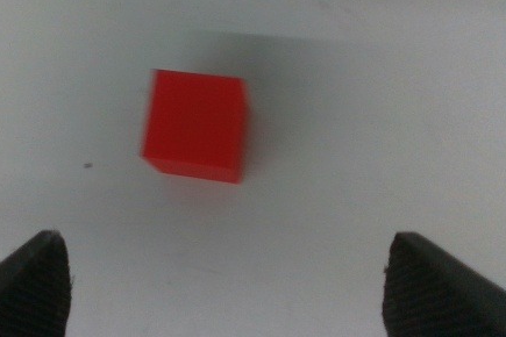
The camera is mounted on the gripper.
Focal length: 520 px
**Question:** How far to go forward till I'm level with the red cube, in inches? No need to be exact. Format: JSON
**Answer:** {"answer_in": 6}

